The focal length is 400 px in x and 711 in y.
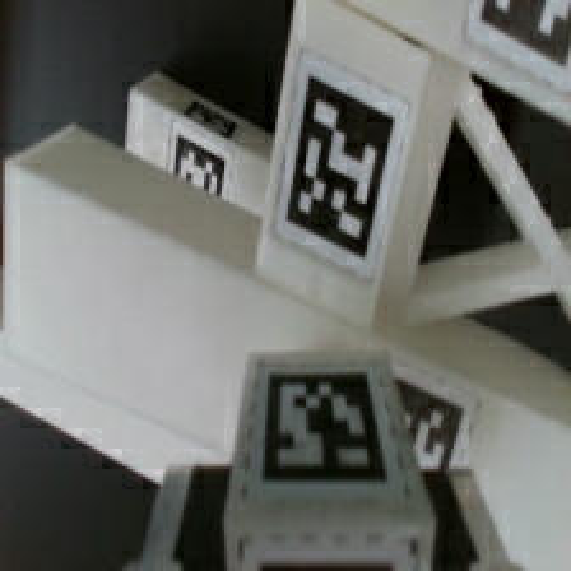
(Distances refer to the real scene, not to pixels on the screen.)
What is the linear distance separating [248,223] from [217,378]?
0.028 m

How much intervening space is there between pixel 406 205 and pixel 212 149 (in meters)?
0.090

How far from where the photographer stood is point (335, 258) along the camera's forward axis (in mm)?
98

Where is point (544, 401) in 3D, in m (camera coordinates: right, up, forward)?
(0.069, -0.018, 0.109)

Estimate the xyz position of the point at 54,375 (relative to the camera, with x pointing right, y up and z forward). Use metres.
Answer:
(-0.062, -0.014, 0.107)

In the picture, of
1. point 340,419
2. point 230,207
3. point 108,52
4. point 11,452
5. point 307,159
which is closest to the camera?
point 340,419

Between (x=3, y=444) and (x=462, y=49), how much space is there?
26.6cm

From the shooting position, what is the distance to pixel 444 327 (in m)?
0.117

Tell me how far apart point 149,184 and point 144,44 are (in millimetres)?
91

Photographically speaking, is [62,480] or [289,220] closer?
[289,220]

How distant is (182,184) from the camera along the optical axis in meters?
0.120

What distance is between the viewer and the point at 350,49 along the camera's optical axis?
0.289ft

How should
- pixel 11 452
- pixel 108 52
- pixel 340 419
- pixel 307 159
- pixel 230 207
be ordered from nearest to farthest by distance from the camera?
pixel 340 419 < pixel 307 159 < pixel 230 207 < pixel 108 52 < pixel 11 452

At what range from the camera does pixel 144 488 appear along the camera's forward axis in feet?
0.778

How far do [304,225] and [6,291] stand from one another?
0.249ft

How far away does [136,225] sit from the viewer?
9.8 centimetres

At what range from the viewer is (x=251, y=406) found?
2.90 inches

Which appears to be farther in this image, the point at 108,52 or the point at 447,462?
the point at 108,52

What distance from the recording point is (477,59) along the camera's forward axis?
0.088 metres

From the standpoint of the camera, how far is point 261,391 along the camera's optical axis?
0.076 metres

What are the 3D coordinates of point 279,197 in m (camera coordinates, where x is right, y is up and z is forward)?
(-0.003, 0.011, 0.096)

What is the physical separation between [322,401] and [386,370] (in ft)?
0.047

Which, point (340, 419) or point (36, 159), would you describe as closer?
point (340, 419)
